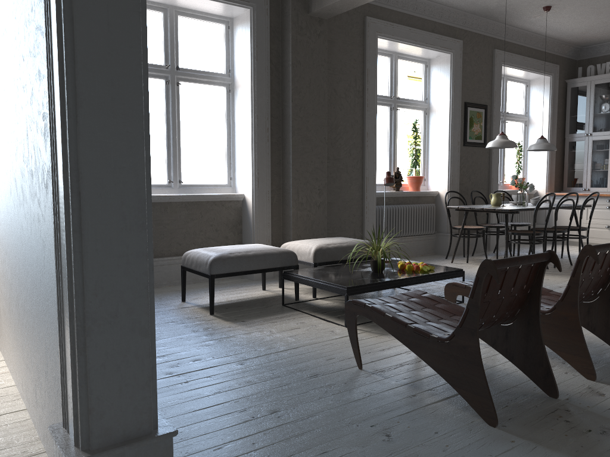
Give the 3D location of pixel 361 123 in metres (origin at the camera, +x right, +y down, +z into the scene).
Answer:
(0.41, -1.26, 6.31)

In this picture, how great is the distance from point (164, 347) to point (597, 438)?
2.42 metres

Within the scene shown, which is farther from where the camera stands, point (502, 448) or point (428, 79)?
point (428, 79)

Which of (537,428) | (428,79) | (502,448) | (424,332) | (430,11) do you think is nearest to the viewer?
(502,448)

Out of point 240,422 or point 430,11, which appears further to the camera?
point 430,11

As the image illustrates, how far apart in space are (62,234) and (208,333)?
2.26 meters

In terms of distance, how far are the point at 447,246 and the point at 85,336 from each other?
21.0 ft

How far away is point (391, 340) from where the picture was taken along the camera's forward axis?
346cm

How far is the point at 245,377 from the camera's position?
2.80m

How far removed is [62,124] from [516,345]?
228 cm

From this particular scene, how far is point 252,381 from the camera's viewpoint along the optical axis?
108 inches

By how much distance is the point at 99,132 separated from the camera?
138 centimetres

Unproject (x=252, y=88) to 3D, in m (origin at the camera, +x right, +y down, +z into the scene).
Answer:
(-0.77, -1.43, 5.39)

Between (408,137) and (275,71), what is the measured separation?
729cm

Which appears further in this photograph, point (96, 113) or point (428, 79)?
point (428, 79)

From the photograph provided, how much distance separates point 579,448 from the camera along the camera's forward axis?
81.2 inches

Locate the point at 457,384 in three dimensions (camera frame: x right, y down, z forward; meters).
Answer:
(0.59, 0.70, 2.39)

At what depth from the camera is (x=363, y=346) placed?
10.9 feet

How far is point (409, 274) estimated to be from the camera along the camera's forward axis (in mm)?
4238

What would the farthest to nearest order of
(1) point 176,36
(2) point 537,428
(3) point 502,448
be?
(1) point 176,36, (2) point 537,428, (3) point 502,448

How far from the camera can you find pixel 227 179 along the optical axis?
5733mm

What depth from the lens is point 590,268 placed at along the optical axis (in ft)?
9.65

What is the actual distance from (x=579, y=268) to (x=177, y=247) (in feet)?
12.3
